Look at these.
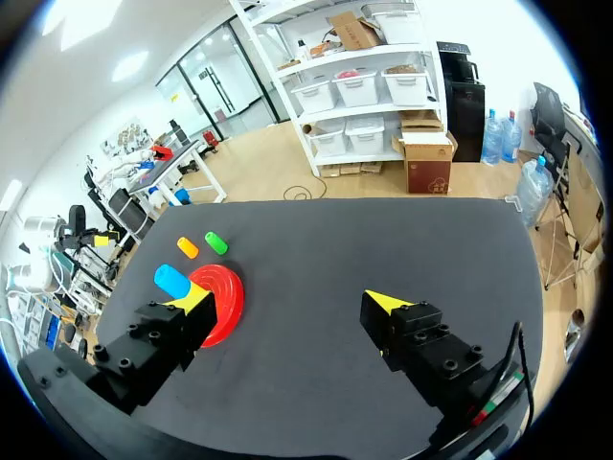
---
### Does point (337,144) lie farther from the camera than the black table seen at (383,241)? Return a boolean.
True

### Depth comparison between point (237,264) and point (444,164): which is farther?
Point (444,164)

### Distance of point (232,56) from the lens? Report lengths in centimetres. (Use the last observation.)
298.1cm

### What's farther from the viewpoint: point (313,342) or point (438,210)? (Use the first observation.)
Point (438,210)

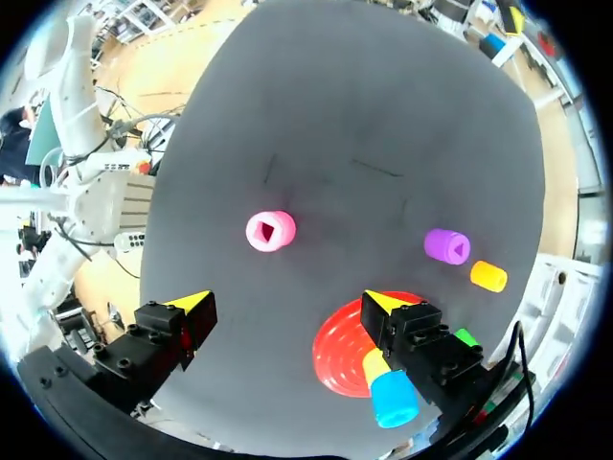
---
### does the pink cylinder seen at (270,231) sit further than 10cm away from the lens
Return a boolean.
True

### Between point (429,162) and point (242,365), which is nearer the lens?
Point (429,162)

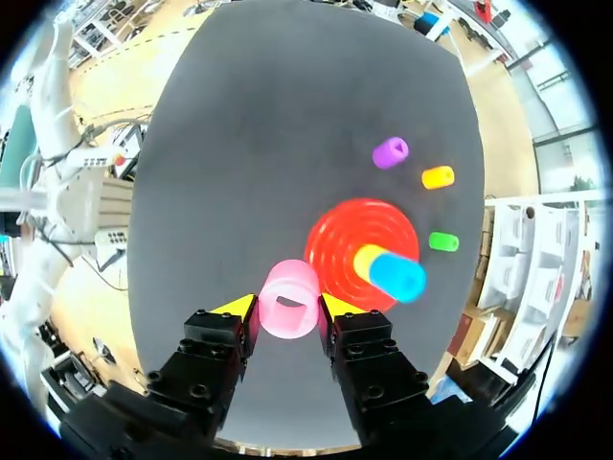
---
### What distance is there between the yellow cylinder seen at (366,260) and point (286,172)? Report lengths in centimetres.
15.5cm

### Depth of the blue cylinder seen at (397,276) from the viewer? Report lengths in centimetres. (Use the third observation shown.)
16.7cm

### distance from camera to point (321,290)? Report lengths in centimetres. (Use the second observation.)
22.2cm

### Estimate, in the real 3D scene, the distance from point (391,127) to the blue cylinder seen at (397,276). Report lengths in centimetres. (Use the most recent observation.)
23.3cm

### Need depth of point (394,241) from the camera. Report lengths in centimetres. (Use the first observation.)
30.1cm

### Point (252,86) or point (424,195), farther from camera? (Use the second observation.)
Point (252,86)

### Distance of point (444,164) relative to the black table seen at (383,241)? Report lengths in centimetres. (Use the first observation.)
113.9cm

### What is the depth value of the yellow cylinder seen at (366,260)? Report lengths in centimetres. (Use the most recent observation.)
22.7cm

